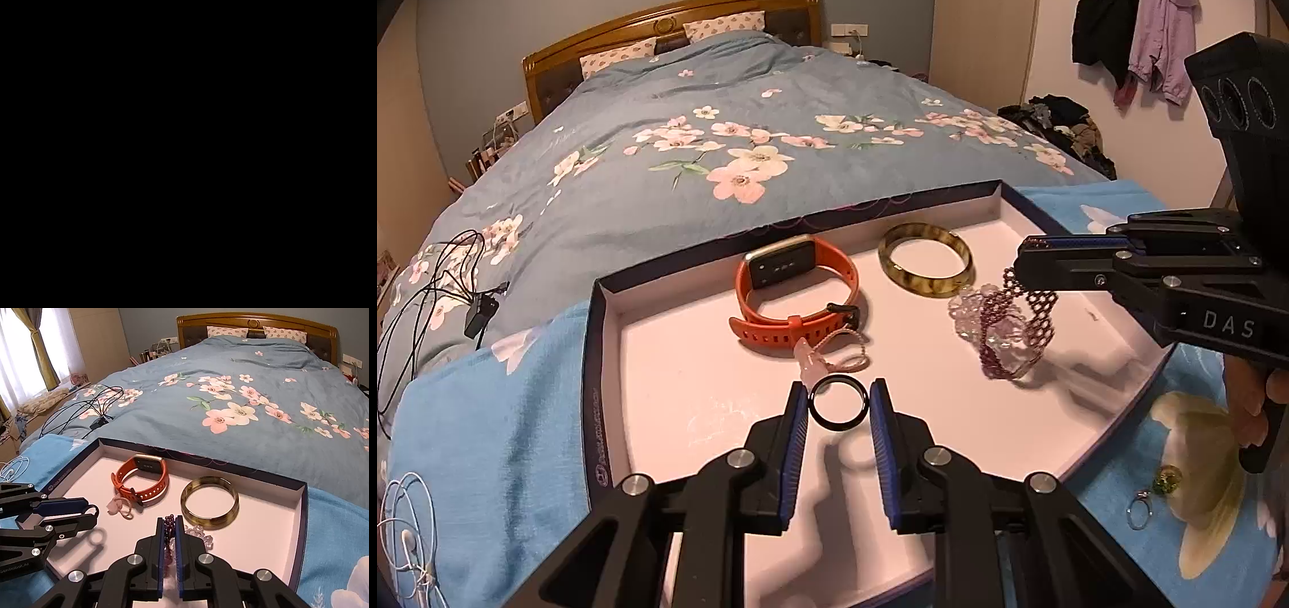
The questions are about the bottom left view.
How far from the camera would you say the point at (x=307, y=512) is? 140 mm
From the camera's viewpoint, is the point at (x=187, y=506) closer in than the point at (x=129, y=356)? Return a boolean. true
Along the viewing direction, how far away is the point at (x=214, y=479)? 214 mm
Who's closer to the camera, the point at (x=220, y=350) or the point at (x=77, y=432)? the point at (x=77, y=432)
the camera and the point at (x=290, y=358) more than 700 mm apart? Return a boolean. true
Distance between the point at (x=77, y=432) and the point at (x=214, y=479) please 599 mm
